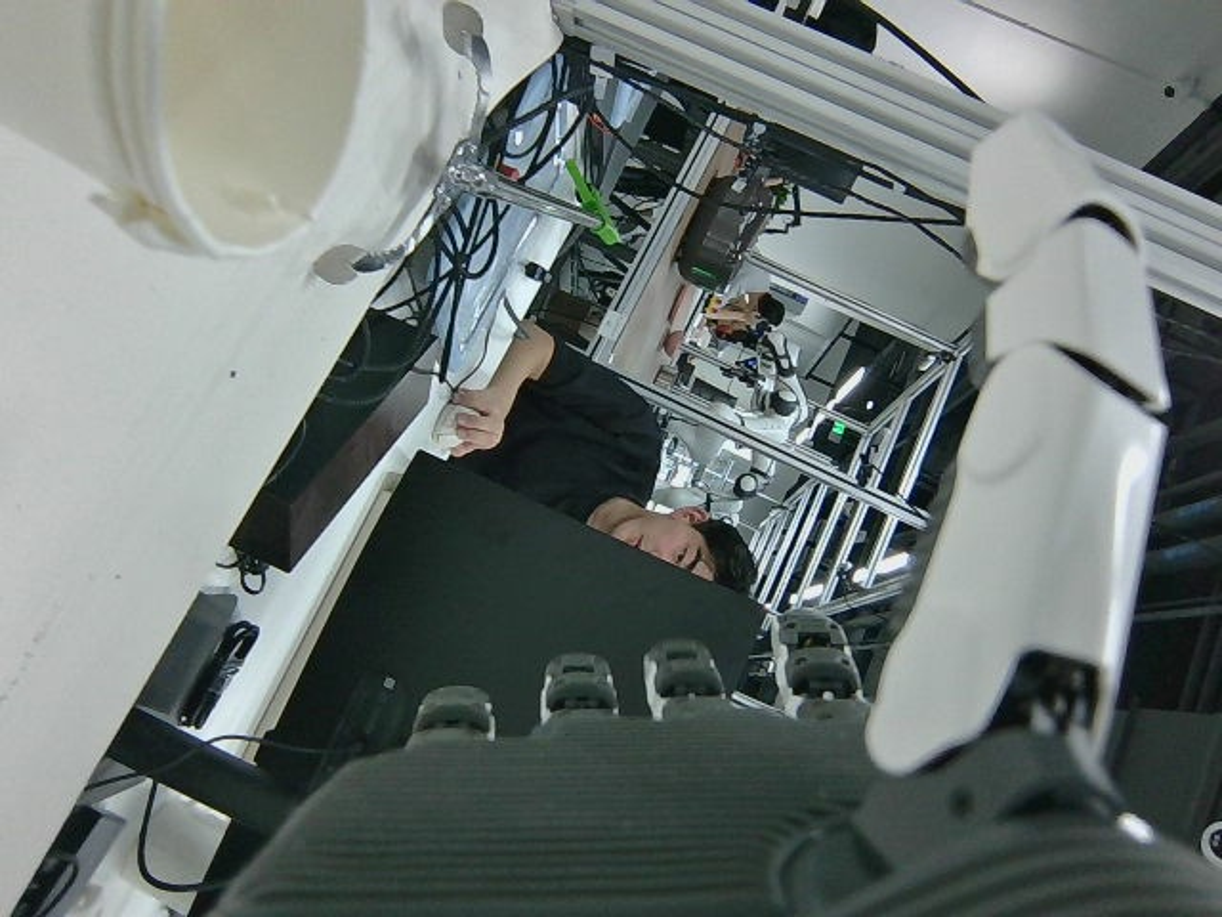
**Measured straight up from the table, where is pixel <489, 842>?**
22.3 cm.

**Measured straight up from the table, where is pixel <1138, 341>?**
26.0 cm.

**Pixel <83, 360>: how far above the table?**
0.0 cm.

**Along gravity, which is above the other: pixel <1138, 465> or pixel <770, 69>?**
Pixel <1138, 465>.

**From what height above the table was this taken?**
22.4 cm.

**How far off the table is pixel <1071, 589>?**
26.0 cm.

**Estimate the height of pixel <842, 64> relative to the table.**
21.7 cm.

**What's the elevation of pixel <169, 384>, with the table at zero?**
0.0 cm.

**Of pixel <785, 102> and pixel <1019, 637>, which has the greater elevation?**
Pixel <1019, 637>.

